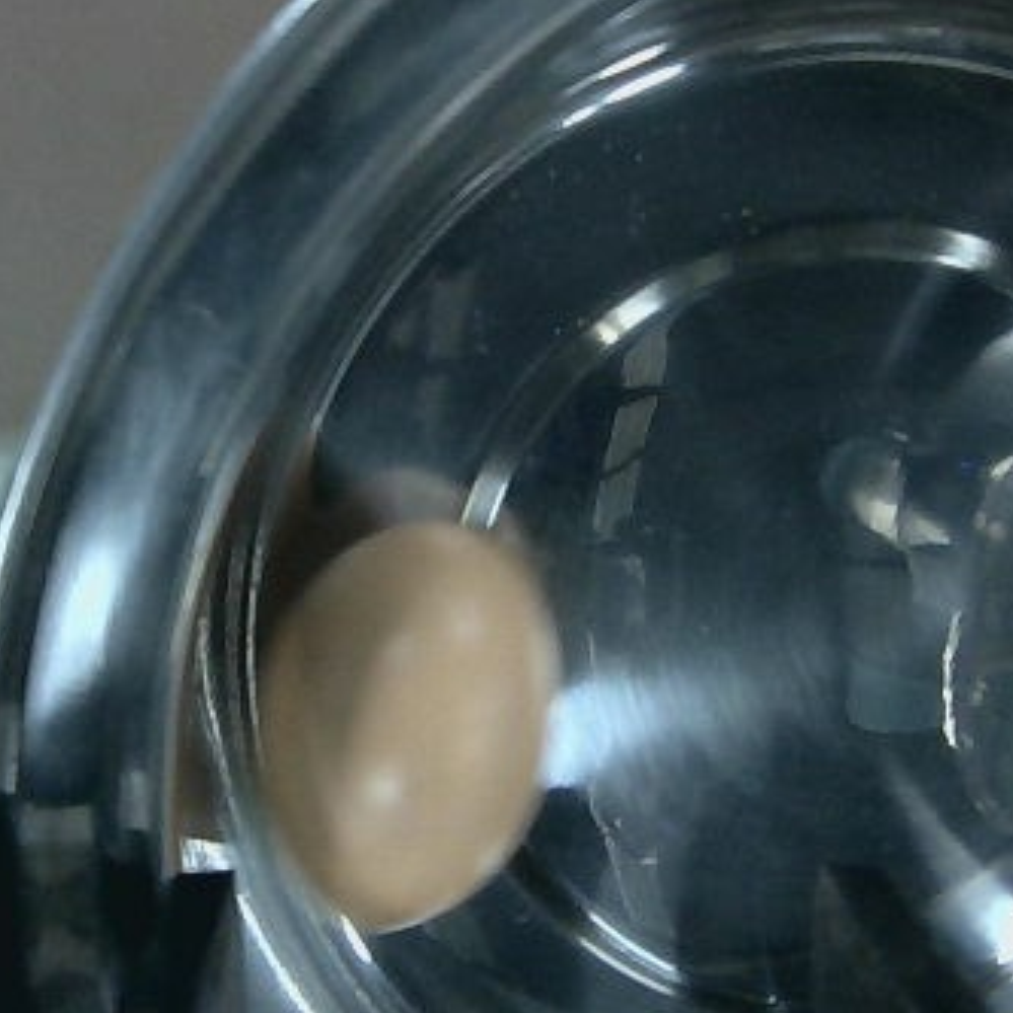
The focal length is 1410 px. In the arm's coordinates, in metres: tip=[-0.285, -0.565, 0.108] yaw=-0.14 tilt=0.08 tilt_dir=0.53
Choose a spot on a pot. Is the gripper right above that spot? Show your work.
Pot: pixel (810, 181)
Going straight down, the gripper lands at: (484, 836)
Offset right in the image: about 0.058 m
Offset up in the image: about 0.093 m
Image right, in the arm's axes = (cos(yaw), sin(yaw)) = (cos(-0.14), sin(-0.14)) = (0.990, -0.140)
Image up, in the arm's axes = (-sin(yaw), cos(yaw)) = (0.140, 0.990)
Move = offset right * image right + offset up * image up = 0.058 * (0.990, -0.140) + 0.093 * (0.140, 0.990) = (0.070, 0.084) m
Target = tip + move = (-0.285, -0.565) + (0.070, 0.084) = (-0.215, -0.481) m
Distance to move = sqrt(0.070^2 + 0.084^2) = 0.109 m
Lined up (within 0.02 m)? 0.109 >= 0.02, so no
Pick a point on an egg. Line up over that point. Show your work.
Egg: pixel (412, 661)
Going straight down, the gripper lands at: (484, 836)
Offset right in the image: about -0.010 m
Offset up in the image: about 0.025 m
Image right, in the arm's axes = (cos(yaw), sin(yaw)) = (cos(-0.14), sin(-0.14)) = (0.990, -0.140)
Image up, in the arm's axes = (-sin(yaw), cos(yaw)) = (0.140, 0.990)
Move = offset right * image right + offset up * image up = -0.010 * (0.990, -0.140) + 0.025 * (0.140, 0.990) = (-0.006, 0.026) m
Target = tip + move = (-0.285, -0.565) + (-0.006, 0.026) = (-0.291, -0.539) m
Distance to move = sqrt((-0.006)^2 + 0.026^2) = 0.027 m
Lined up to begin with (within 0.02 m)? 0.027 >= 0.02, so no
